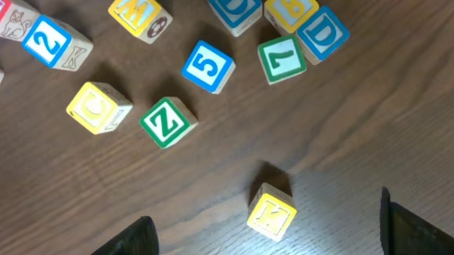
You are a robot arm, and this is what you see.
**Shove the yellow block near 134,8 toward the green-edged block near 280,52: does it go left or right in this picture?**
Right

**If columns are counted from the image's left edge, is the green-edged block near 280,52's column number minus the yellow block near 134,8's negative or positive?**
Positive

